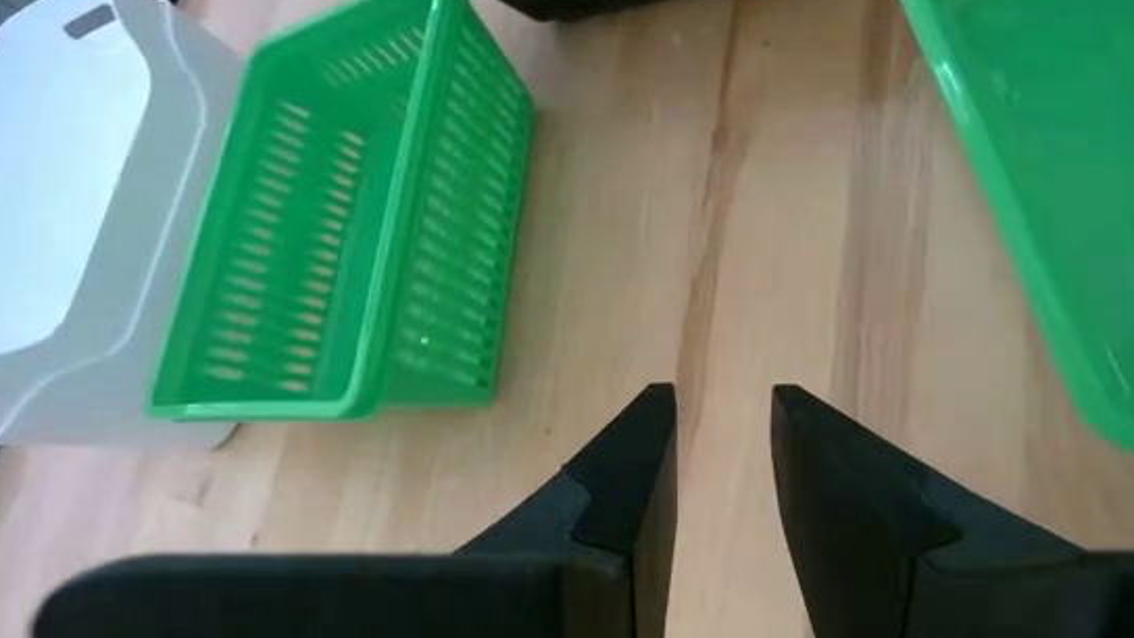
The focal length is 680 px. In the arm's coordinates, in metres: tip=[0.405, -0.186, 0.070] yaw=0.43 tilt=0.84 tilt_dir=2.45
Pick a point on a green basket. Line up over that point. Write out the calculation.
Green basket: pixel (342, 301)
Where the gripper would land: (839, 483)
Offset right in the picture ≈ -0.203 m
Offset up in the picture ≈ 0.088 m
Picture right, in the arm's axes = (cos(yaw), sin(yaw)) = (cos(0.43), sin(0.43)) = (0.909, 0.417)
Picture up, in the arm's axes = (-sin(yaw), cos(yaw)) = (-0.417, 0.909)
Move = offset right · picture right + offset up · picture up = -0.203 · (0.909, 0.417) + 0.088 · (-0.417, 0.909) = (-0.221, -0.005) m
New position = tip + move = (0.405, -0.186) + (-0.221, -0.005) = (0.184, -0.191) m
Length of the move = √((-0.221)² + (-0.005)²) = 0.221 m
Lined up before the move (within 0.02 m)? 0.221 ≥ 0.02, so no
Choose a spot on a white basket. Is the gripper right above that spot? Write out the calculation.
White basket: pixel (109, 76)
Where the gripper would land: (839, 483)
Offset right in the picture ≈ -0.283 m
Offset up in the picture ≈ 0.182 m
Picture right, in the arm's axes = (cos(yaw), sin(yaw)) = (cos(0.43), sin(0.43)) = (0.909, 0.417)
Picture up, in the arm's axes = (-sin(yaw), cos(yaw)) = (-0.417, 0.909)
Move = offset right · picture right + offset up · picture up = -0.283 · (0.909, 0.417) + 0.182 · (-0.417, 0.909) = (-0.333, 0.047) m
New position = tip + move = (0.405, -0.186) + (-0.333, 0.047) = (0.072, -0.139) m
Length of the move = √((-0.333)² + 0.047²) = 0.336 m
Lined up (within 0.02 m)? 0.336 ≥ 0.02, so no
